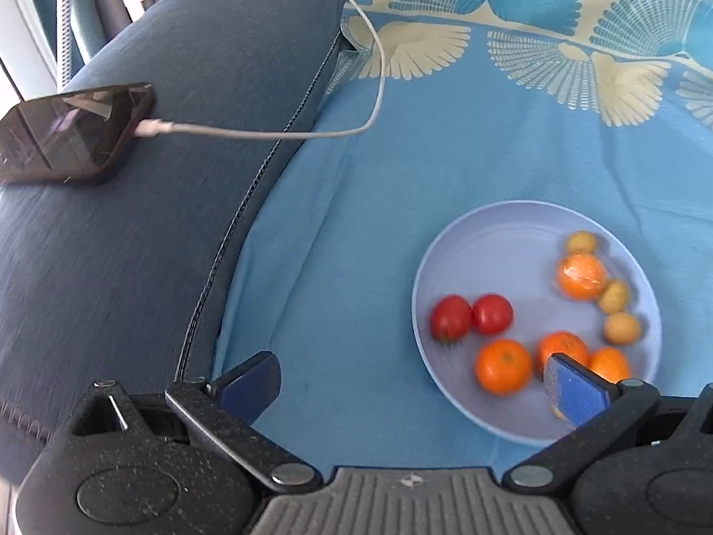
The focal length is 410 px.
[request] Should a gripper that must stay clear of the red tomato located at (491, 310) avoid moving right from the black phone, as seen by the camera?
[reply] yes
[request] If something is placed just left of the red tomato located at (491, 310) in the picture, is it on the side of the red tomato located at (491, 310) that faces the black phone?
[reply] yes
[request] To find the plate located at (506, 249) in a copy of this photo flipped top-to-bottom, should you look on the left or right?
[reply] right
